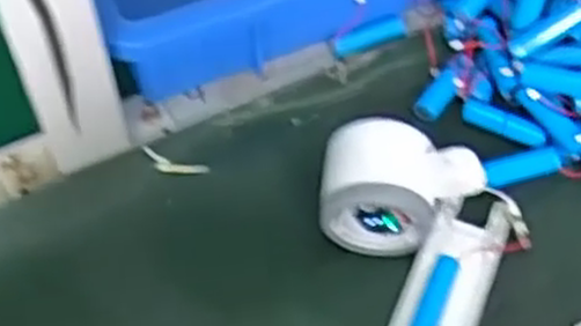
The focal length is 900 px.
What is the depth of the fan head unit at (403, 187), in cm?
47.7
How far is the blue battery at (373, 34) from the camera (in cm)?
55.7
